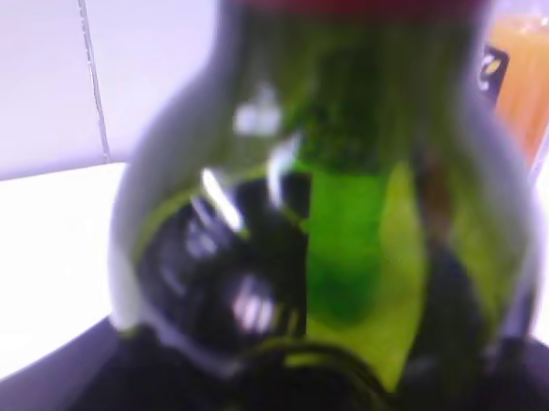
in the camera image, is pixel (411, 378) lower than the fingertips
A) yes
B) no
A)
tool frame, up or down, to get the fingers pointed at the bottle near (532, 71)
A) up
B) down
A)
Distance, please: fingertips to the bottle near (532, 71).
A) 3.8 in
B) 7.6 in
B)
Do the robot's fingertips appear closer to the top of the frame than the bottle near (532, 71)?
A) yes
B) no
B)
